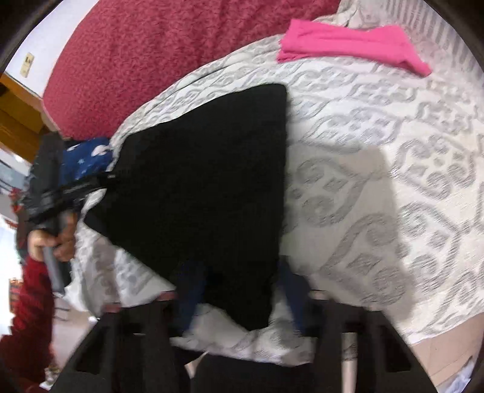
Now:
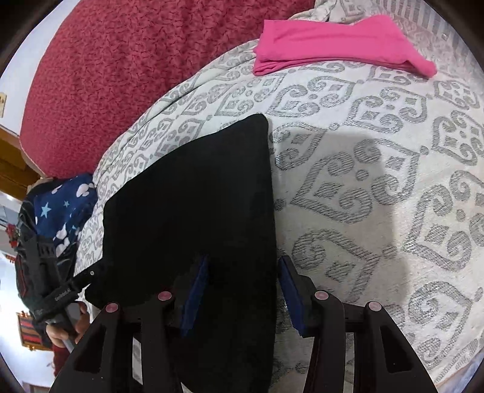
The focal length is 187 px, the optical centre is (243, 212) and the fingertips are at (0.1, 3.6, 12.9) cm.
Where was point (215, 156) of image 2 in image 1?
[239, 111]
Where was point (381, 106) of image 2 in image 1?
[376, 90]
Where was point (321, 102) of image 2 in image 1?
[329, 83]
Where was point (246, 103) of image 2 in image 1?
[268, 80]
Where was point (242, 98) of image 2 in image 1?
[265, 77]
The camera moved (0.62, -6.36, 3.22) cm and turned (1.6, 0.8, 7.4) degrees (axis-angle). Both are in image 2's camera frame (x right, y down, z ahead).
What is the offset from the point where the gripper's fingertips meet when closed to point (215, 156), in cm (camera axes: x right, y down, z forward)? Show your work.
Match in image 1: (239, 111)
Lens distortion: too large to triangulate
Depth ~ 18.6 cm
Right of the camera ~ -2.9 cm
Down from the camera ~ -5.8 cm
From the fingertips = (right, down, depth) - fingertips = (-2.9, -5.8, 18.6) - (0.1, 3.6, 12.9) = (-3.0, -9.4, 5.7) cm
Would closing now pinch that exact spot? no
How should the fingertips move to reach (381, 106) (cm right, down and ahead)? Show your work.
Match in image 1: (376, 90)
Lens distortion: too large to triangulate
Depth ~ 12.5 cm
Right of the camera ~ 13.7 cm
Down from the camera ~ -10.5 cm
From the fingertips = (right, down, depth) - fingertips = (13.7, -10.5, 12.5) - (0.1, 3.6, 12.9) = (13.6, -14.1, -0.4) cm
Would closing now pinch that exact spot? no
